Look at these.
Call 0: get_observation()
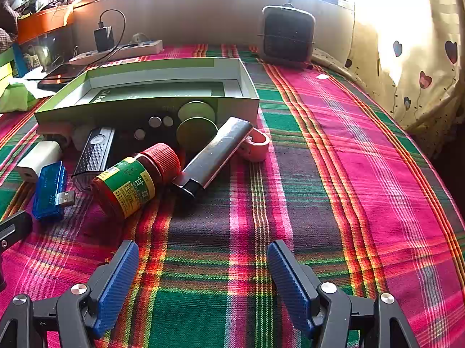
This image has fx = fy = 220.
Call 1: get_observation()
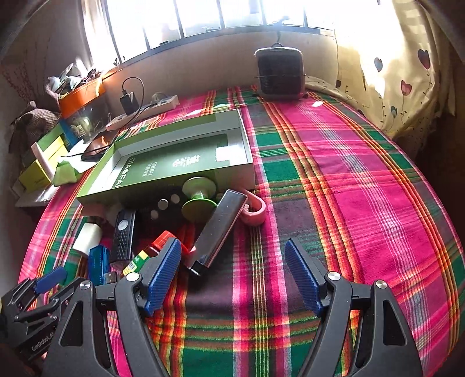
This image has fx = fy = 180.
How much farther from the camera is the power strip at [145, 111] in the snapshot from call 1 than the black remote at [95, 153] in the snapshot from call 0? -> 29.2 cm
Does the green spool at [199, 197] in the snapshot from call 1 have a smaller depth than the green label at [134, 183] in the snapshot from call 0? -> No
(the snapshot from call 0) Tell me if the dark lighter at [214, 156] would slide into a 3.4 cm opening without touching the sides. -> Yes
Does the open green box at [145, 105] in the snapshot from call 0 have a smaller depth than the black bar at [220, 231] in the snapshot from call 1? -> No
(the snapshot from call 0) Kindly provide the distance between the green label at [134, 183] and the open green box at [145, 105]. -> 9.5 cm
